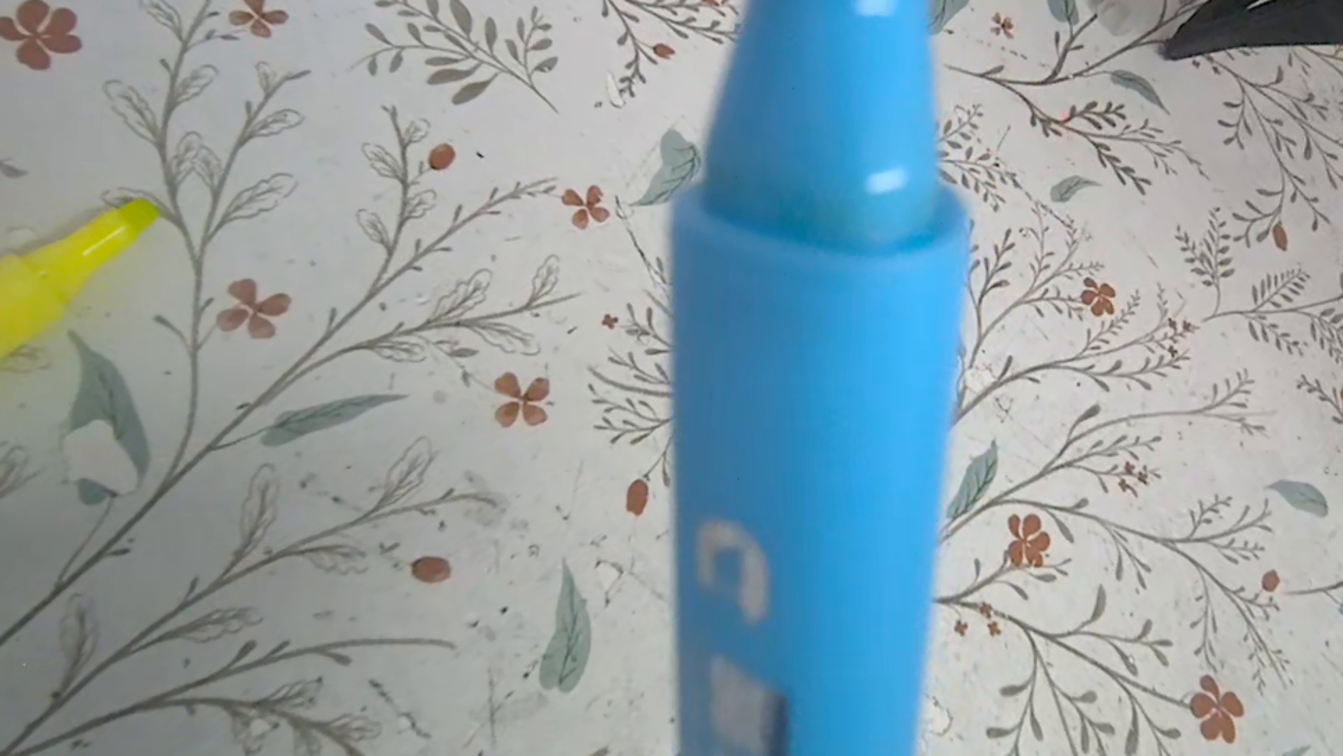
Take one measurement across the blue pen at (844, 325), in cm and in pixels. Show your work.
Physical size ≈ 1.3 cm
Opposite edges: (675, 327), (957, 325)
Apparent size = √((957 − 675)² + (327 − 325)²) = 282 px
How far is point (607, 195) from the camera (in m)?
0.26
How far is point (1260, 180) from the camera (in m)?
0.37
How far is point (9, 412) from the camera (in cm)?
19.0
